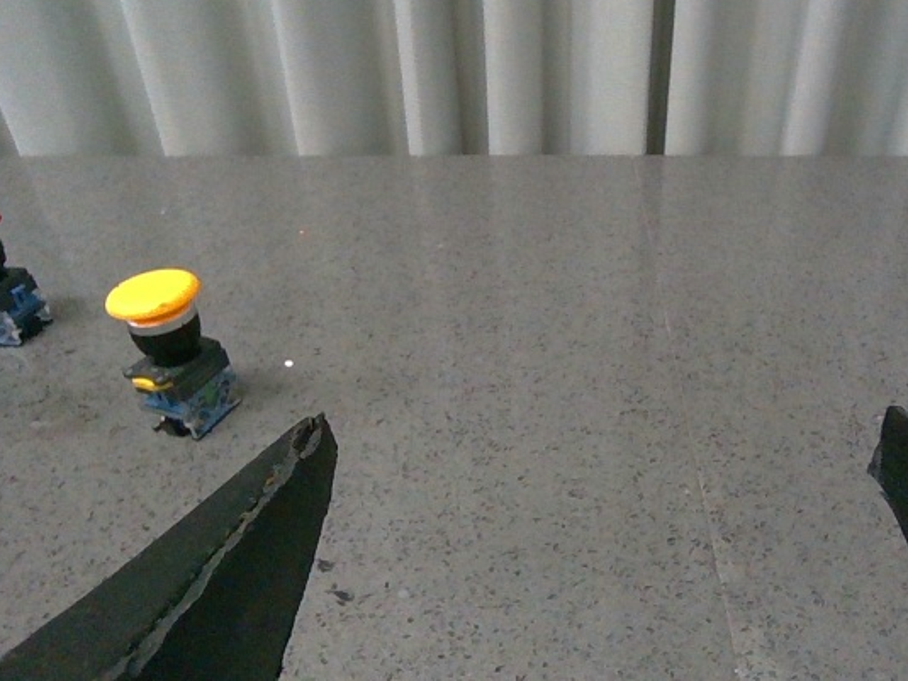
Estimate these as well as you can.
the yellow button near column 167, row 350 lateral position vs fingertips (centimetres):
left by 17.6
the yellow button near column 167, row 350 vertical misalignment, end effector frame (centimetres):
down by 11.2
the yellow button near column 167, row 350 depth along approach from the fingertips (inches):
6.9
